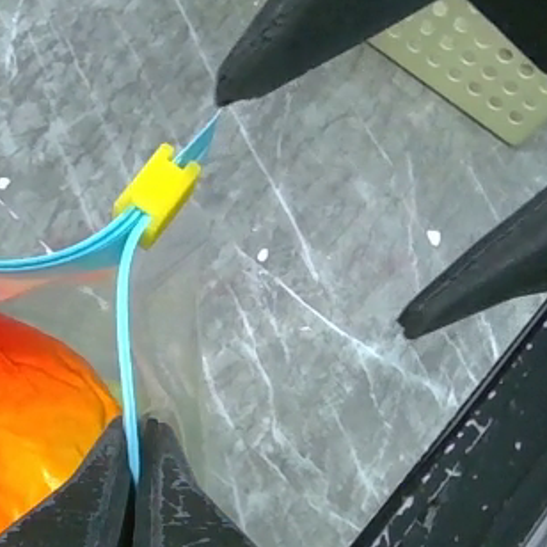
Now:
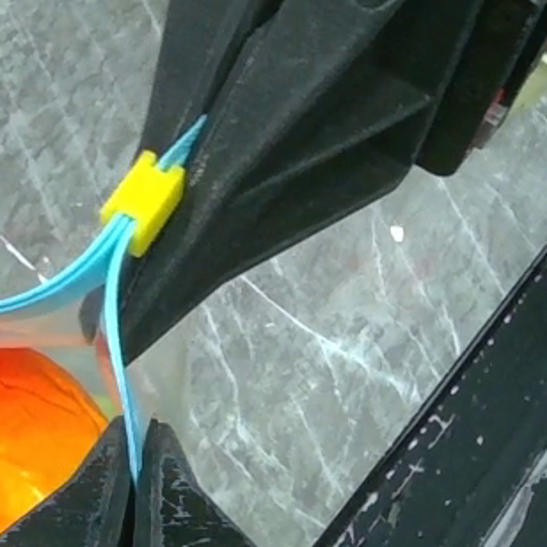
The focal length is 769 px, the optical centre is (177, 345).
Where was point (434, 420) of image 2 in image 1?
[471, 424]
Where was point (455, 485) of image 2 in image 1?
[492, 490]
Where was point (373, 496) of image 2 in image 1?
[409, 500]
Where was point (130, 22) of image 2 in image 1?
[167, 30]
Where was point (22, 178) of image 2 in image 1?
[61, 184]
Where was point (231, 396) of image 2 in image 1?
[267, 399]
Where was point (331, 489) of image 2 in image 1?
[366, 492]
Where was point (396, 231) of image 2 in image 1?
[433, 235]
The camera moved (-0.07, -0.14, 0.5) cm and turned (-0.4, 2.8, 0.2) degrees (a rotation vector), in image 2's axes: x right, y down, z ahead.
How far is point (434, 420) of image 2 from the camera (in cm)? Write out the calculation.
In image 1: (471, 424)
Lens distortion: small
With the camera's turn undone = (471, 424) rotated by (0.4, -2.8, -0.2) degrees = (429, 416)
Parallax in x = 429 - 434 = -5 px, too small to triangulate
Depth by eye ~ 41.1 cm
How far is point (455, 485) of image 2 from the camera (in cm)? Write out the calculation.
In image 1: (492, 490)
Lens distortion: small
With the camera's turn undone = (492, 490) rotated by (0.4, -2.8, -0.2) degrees = (449, 481)
Parallax in x = 449 - 455 = -6 px, too small to triangulate
Depth by eye ~ 40.2 cm
